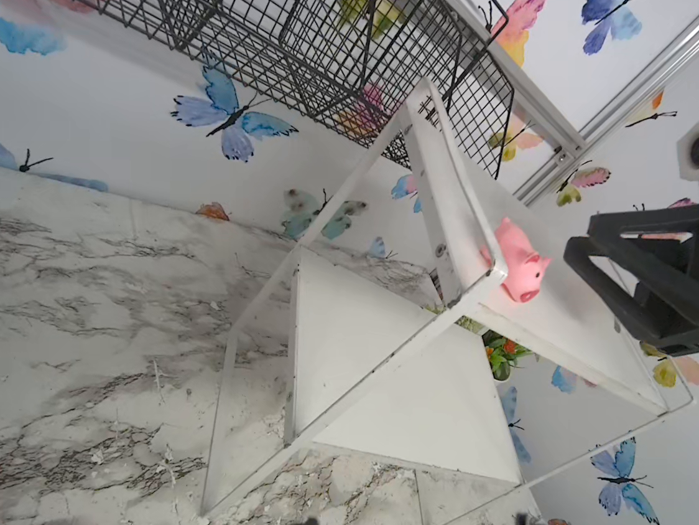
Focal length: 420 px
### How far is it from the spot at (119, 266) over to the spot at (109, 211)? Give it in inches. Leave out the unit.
2.9

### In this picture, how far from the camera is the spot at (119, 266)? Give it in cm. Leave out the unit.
50.6

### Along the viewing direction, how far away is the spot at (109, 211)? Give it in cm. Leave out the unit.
54.3

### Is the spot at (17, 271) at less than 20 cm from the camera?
No

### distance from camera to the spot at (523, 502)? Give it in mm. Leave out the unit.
668

